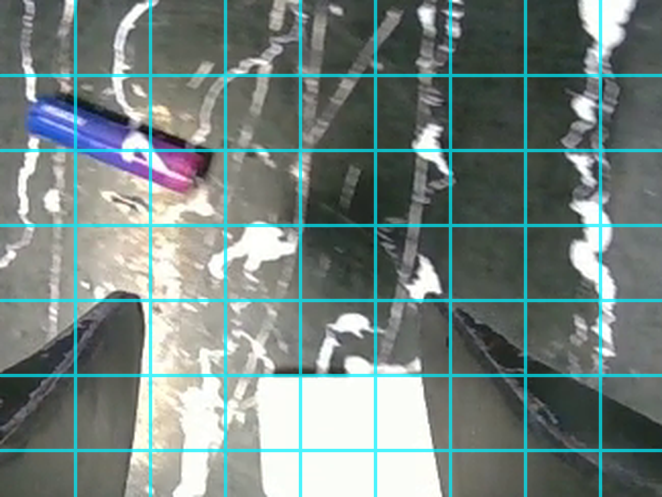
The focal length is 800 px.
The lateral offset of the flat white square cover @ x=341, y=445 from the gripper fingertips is 14 mm to the right.
